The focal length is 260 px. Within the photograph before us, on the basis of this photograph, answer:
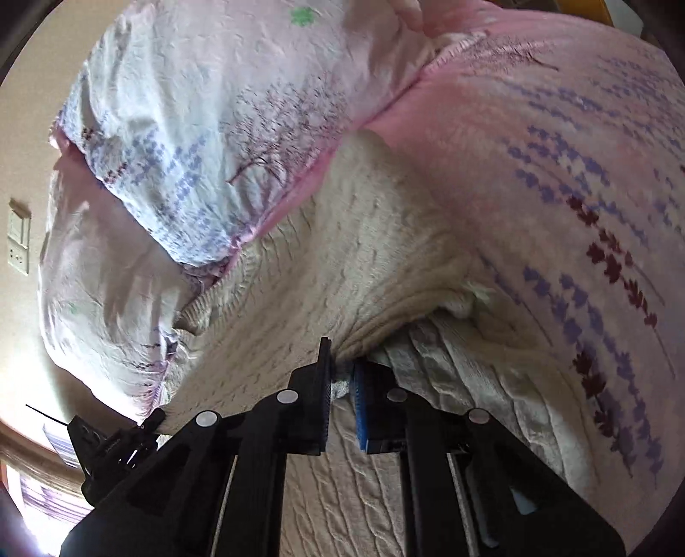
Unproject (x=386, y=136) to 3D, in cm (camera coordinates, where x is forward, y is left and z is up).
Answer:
(19.9, -3.8, 12.1)

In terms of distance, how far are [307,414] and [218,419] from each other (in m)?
0.03

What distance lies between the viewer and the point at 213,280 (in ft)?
1.09

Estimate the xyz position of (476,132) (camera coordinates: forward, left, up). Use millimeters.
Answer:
(135, -87, 94)

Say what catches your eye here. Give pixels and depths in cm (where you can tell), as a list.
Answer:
- pink floral bedspread (557, 193): 8.9 cm
- knit (411, 300): 9.7 cm
- wall switch (19, 240)

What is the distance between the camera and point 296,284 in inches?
7.21

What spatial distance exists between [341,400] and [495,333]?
0.08m

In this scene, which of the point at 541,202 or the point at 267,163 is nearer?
the point at 541,202

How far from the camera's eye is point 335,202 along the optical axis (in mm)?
164

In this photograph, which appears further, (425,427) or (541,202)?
(541,202)

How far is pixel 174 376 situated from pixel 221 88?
14.99 inches

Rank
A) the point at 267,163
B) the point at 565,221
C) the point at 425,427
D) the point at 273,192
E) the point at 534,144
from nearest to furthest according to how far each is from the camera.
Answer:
the point at 425,427 < the point at 565,221 < the point at 534,144 < the point at 267,163 < the point at 273,192

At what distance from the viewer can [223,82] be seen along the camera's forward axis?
0.16m

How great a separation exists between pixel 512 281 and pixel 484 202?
1.83 inches

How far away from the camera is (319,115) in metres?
0.20

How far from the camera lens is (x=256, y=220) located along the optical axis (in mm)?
277

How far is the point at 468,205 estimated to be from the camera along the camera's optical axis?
0.409 feet

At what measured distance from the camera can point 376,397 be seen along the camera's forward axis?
80 mm
